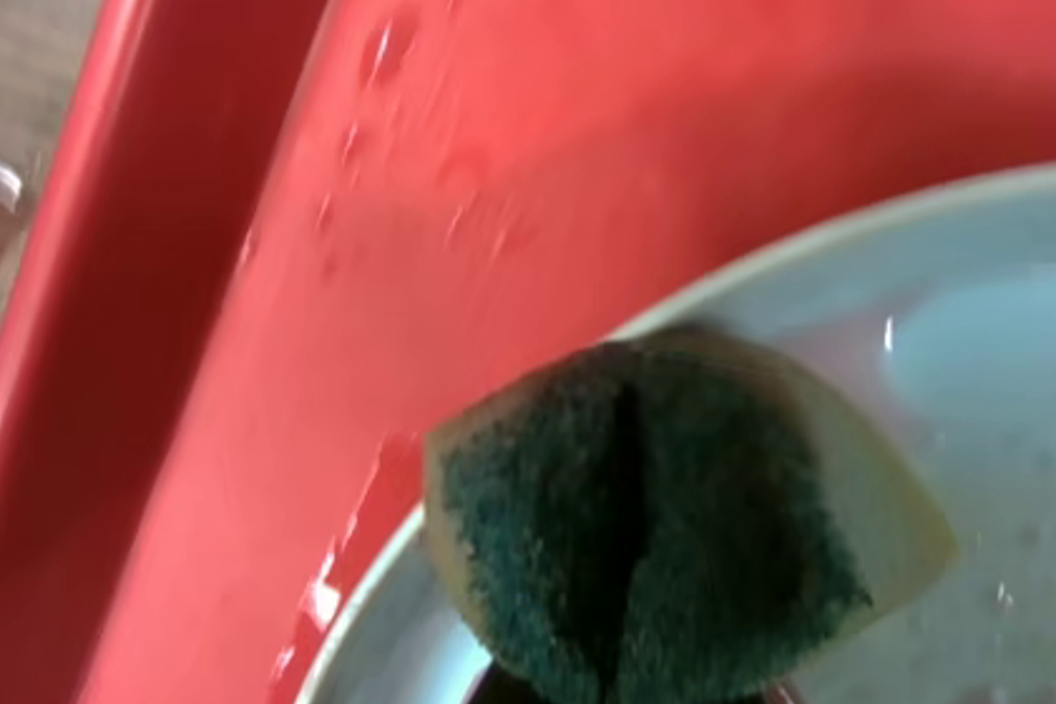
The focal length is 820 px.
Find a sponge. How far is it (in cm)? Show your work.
Position in the image: (687, 521)
Endpoints: (523, 380), (799, 662)
Apparent size = √((799 − 523)² + (662 − 380)²) = 395 px
True size ≈ 3.5 cm
Depth = focal length × true size ÷ apparent size = 820 × 3.5 ÷ 395 = 7.3 cm
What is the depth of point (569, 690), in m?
0.065
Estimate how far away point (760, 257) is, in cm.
8.7
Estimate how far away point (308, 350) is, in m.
0.095
